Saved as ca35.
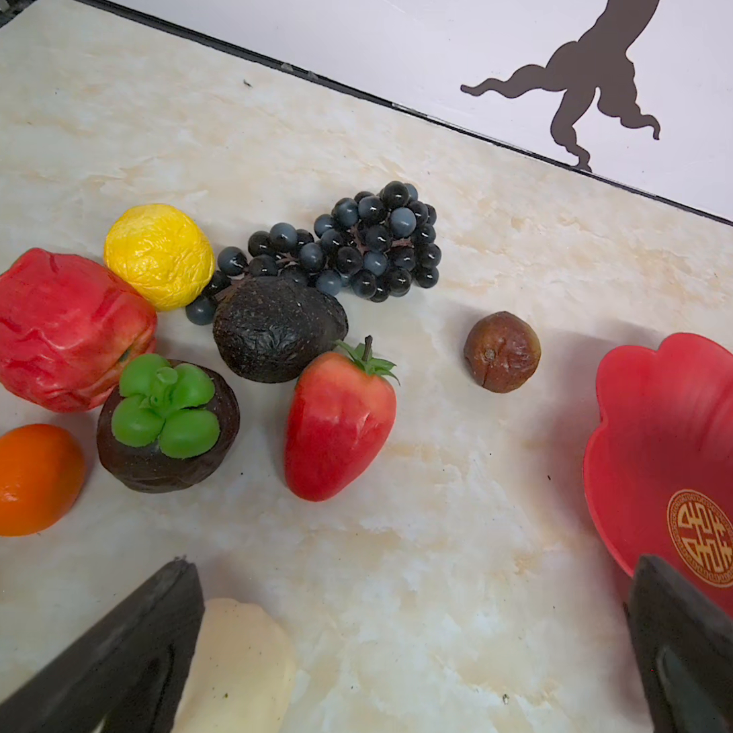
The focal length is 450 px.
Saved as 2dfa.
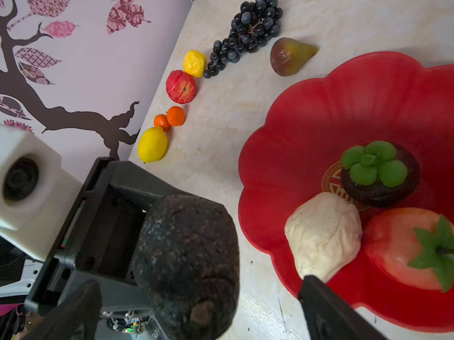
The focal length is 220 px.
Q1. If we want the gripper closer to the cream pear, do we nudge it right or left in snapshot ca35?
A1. Left

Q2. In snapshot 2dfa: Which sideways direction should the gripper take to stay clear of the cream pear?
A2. Left

